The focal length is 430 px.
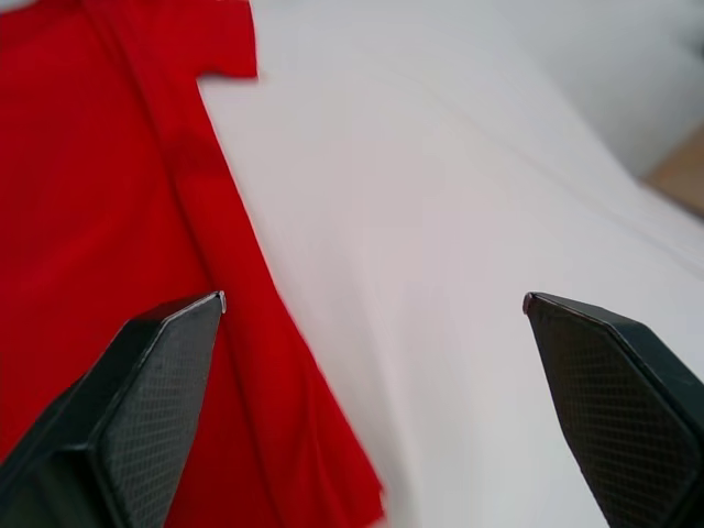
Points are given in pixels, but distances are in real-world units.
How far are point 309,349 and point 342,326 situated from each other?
0.059 ft

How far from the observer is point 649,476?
0.061 meters

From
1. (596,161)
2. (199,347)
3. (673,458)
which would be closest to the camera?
(673,458)

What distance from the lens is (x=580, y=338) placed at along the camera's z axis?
78 millimetres

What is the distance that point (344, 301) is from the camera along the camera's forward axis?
0.197 m

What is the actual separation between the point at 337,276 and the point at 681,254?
192 millimetres

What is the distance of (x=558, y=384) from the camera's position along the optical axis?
87 millimetres

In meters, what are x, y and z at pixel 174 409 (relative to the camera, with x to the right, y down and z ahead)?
(-0.030, 0.025, 0.073)

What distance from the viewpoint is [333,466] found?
153 millimetres

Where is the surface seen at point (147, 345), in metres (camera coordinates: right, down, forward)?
(-0.031, 0.013, 0.066)

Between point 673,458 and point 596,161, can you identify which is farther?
point 596,161

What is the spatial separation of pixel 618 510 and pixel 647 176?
27.3 cm

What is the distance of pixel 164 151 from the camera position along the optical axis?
0.247 m

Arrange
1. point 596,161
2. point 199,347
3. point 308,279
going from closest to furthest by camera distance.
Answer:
point 199,347 → point 308,279 → point 596,161

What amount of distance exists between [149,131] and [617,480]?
27.4 cm

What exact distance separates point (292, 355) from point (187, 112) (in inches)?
7.14

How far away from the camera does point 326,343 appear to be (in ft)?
0.610

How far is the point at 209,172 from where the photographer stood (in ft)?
0.791

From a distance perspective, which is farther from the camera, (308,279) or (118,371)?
(308,279)

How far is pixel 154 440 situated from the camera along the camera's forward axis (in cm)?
6.5

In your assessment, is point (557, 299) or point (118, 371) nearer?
point (118, 371)

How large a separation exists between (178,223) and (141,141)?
2.69 inches

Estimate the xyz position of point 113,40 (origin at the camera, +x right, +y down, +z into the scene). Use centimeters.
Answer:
(-16.8, -15.6, 30.3)
